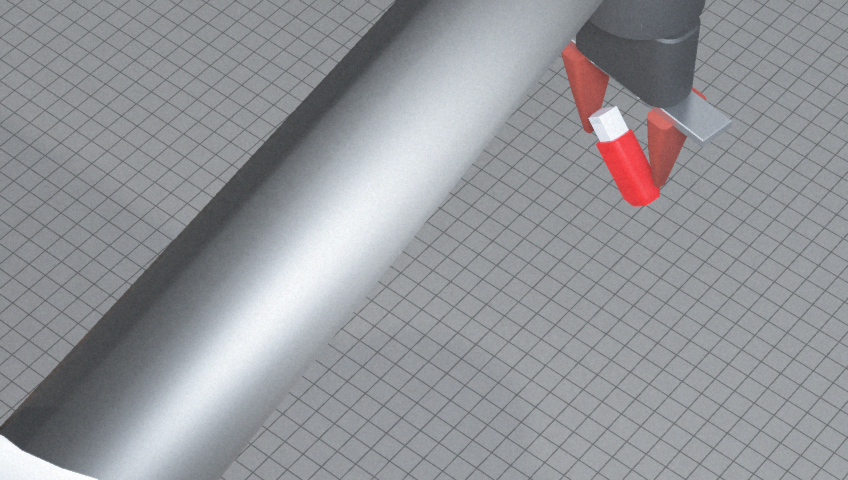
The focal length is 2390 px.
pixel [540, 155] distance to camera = 2.46 meters
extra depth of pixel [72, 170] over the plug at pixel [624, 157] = 1.15 meters
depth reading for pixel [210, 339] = 0.79 meters
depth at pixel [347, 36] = 2.57 meters
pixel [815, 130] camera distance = 2.49 meters
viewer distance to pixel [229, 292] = 0.80 meters
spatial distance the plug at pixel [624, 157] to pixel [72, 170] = 1.24 meters
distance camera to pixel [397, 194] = 0.87 meters
